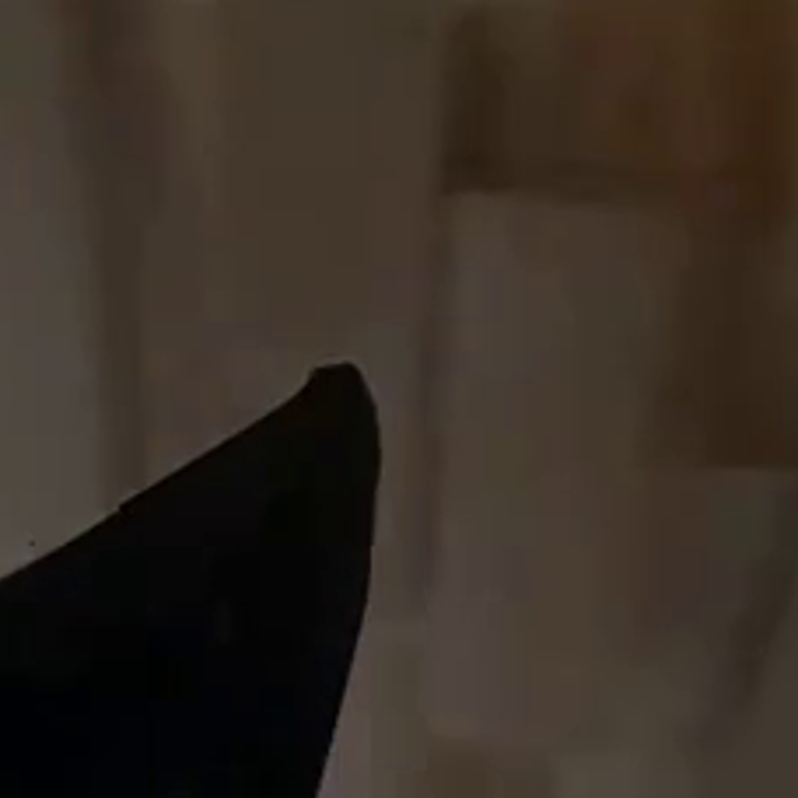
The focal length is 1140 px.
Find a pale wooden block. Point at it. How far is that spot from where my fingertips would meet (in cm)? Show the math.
Where the fingertips would meet: at (652, 432), depth: about 11.0 cm
Pale wooden block: at (565, 271), depth: about 13.7 cm
Forward = object depth - fingertip depth = 13.7 - 11.0 = 2.7 cm
Right of the fingertips: about -0.8 cm
Down from the fingertips: about -1.5 cm
Distance = sqrt(forward^2 + right^2 + down^2) = sqrt(2.7^2 + (-0.8)^2 + (-1.5)^2) = 3.2 cm
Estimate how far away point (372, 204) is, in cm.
13.4
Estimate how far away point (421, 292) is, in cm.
13.9
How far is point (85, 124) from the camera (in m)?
0.131
